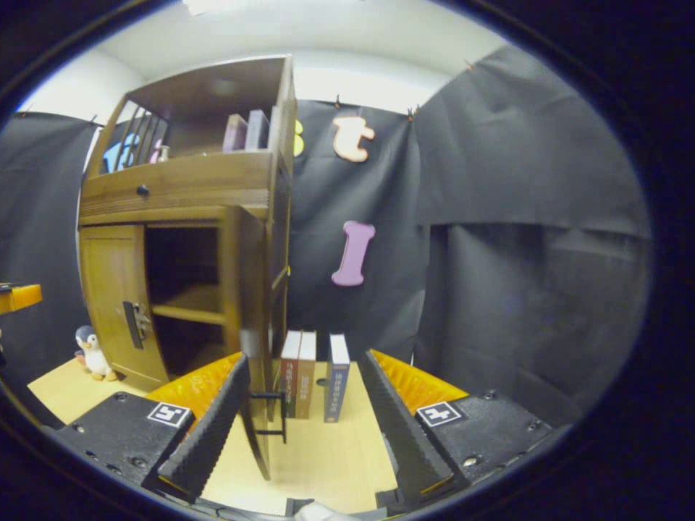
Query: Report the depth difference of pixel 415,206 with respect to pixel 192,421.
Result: 110.9 cm
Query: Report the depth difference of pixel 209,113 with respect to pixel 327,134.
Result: -39.9 cm
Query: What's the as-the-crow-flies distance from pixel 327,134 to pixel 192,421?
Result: 127.7 cm
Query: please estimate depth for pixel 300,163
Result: 102.2 cm
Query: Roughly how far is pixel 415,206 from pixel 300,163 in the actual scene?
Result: 63.5 cm
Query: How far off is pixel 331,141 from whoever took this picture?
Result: 104.3 cm
